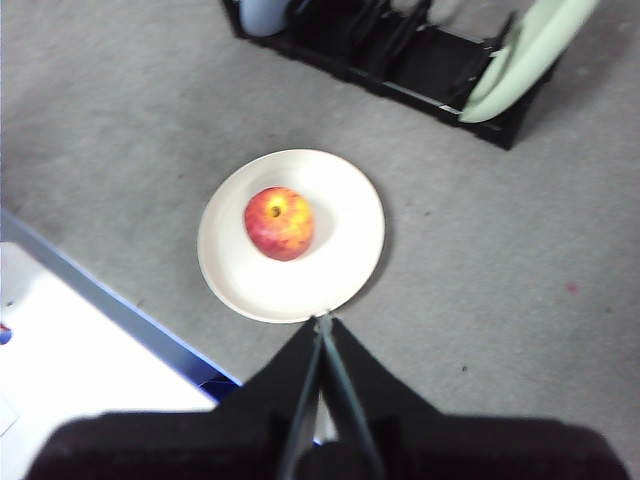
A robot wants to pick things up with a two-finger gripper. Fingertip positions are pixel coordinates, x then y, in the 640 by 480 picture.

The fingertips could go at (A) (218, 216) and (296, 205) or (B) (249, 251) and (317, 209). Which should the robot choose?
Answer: B

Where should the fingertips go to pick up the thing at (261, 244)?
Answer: [[244, 248], [319, 206]]

